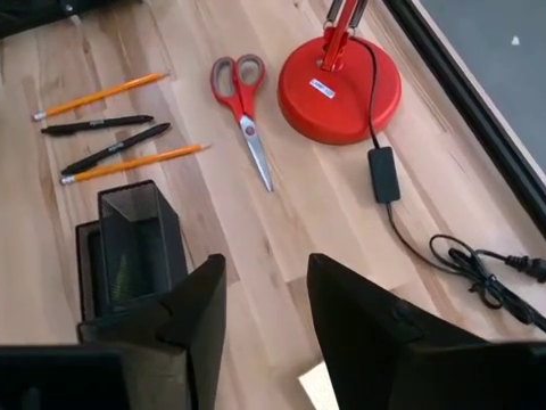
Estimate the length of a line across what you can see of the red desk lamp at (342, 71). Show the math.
Physical size ≈ 14.4 cm
Edges: (278, 101), (385, 53)
Size in pixels = √((385 - 278)² + (101 - 53)²) = 117 px
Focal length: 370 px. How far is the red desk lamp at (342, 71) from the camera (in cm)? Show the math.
Depth = focal length × physical size / size in pixels = 370 × 14.4 / 117 = 45.5 cm
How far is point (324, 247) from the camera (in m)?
0.404
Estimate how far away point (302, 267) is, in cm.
39.9
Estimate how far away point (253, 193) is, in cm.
43.1
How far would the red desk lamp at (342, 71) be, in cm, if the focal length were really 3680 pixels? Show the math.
Depth = focal length × physical size / size in pixels = 3680 × 14.4 / 117 = 452.9 cm
